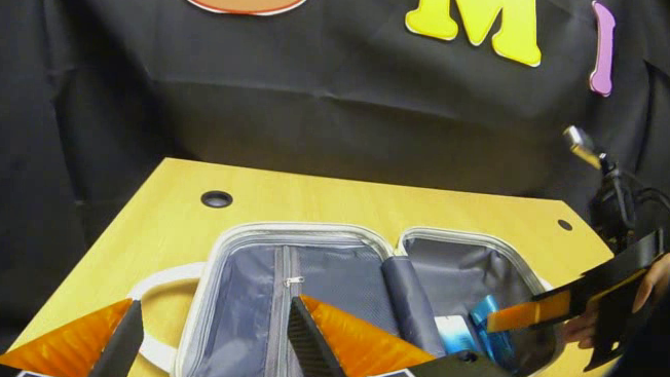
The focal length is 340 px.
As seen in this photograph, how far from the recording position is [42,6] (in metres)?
0.354

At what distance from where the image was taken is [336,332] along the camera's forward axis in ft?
0.401

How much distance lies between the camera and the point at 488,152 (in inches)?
27.82

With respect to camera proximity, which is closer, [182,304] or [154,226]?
[182,304]

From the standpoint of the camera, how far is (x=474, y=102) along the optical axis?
2.092ft

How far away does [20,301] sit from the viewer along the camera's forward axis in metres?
0.484

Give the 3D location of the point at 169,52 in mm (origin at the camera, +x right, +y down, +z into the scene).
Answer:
(-292, -291, 505)

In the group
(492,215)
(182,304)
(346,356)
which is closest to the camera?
(346,356)

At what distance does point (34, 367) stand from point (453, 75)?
71.7 centimetres

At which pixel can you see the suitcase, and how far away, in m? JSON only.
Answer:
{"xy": [276, 337], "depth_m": 0.267}

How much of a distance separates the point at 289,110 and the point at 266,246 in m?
0.338

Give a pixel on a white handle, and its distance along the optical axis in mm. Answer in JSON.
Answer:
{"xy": [174, 279], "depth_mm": 303}

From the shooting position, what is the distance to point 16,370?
4.4 centimetres

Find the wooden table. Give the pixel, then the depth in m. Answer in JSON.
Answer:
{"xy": [141, 234], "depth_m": 0.393}

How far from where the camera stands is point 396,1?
1.724 ft

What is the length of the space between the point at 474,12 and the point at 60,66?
2.782ft

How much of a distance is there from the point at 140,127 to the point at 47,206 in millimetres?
303

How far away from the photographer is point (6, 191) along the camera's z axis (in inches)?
16.26

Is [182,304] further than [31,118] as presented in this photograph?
No

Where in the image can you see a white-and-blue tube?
(451, 328)

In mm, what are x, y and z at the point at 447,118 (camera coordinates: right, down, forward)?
(244, -154, 651)
